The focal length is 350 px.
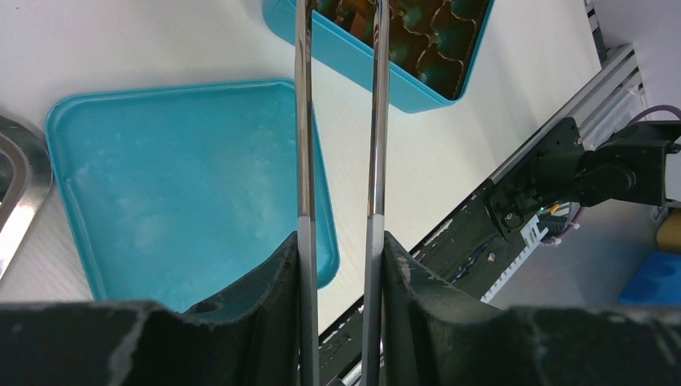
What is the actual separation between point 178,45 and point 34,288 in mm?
193

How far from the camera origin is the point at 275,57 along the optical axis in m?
0.29

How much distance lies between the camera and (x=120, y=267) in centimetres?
24.6

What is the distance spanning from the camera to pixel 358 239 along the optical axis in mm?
340

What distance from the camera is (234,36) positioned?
275 mm

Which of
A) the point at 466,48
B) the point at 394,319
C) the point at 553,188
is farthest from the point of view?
the point at 553,188

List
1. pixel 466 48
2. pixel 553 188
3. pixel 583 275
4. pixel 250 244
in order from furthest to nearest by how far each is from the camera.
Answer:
1. pixel 583 275
2. pixel 553 188
3. pixel 466 48
4. pixel 250 244

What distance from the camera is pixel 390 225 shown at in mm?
358

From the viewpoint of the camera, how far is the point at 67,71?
228mm

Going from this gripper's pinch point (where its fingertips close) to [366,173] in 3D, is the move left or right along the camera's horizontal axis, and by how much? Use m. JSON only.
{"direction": "right", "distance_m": 0.022}

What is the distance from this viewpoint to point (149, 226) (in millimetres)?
253

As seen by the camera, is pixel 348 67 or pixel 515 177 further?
pixel 515 177

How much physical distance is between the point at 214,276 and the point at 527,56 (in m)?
0.45

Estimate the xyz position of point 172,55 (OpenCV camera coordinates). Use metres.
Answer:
(-0.129, -0.102, 0.255)

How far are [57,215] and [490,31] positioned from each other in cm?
45.3

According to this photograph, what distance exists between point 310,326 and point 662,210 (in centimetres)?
79.7

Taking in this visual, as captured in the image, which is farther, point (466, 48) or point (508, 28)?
point (508, 28)

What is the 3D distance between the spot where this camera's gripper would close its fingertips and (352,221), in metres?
0.19

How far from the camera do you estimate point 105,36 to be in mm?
236

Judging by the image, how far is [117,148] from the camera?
0.24 meters

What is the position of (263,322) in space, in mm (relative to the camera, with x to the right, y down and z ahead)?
(-15, 24, 64)

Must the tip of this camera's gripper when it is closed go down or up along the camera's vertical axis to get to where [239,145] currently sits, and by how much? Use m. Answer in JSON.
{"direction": "up", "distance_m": 0.058}

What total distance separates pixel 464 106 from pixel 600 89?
0.29 m

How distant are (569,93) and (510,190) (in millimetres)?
190

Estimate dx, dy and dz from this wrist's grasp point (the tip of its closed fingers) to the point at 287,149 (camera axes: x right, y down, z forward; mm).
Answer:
(-48, -57, 150)

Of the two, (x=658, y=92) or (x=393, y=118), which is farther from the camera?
(x=658, y=92)

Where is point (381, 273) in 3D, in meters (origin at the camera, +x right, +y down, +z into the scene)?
(0.012, 0.026, 0.113)
